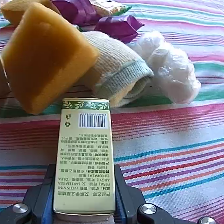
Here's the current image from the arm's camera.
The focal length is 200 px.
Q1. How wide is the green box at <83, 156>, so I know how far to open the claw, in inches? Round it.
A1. Approximately 1 in.

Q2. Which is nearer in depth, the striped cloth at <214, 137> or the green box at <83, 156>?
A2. The green box is nearer.

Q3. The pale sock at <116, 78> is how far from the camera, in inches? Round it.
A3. It's about 6 in away.

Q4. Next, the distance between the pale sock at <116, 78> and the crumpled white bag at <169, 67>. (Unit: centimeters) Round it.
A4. Roughly 5 cm.

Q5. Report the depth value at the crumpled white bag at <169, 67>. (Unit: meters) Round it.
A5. I'd estimate 0.16 m.

